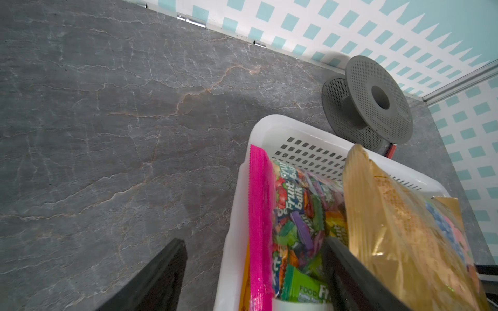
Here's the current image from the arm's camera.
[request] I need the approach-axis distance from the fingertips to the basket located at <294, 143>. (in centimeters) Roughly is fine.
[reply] 13 cm or so.
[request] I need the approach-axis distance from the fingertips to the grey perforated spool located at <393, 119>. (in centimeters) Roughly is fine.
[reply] 28 cm or so.
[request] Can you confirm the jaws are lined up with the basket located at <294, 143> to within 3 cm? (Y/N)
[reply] N
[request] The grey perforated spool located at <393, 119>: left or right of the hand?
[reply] Right!
